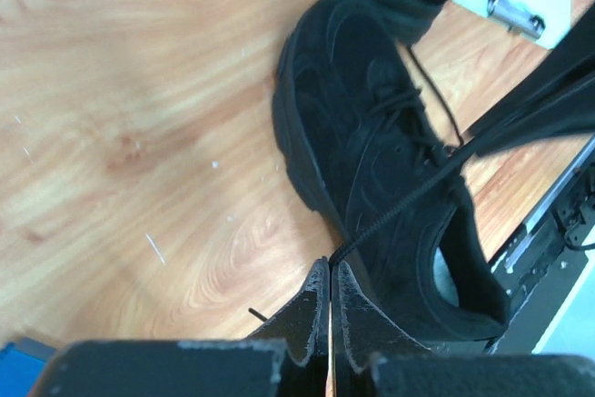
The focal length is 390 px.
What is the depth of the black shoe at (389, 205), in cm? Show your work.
True size ≈ 24.6 cm
Edges: (298, 23), (457, 339)
Apparent size = √((457 − 298)² + (339 − 23)²) = 354 px
Depth = focal length × true size ÷ apparent size = 390 × 24.6 ÷ 354 = 27.1 cm
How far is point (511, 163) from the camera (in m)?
0.452
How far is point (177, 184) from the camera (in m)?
0.270
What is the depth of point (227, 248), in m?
0.285
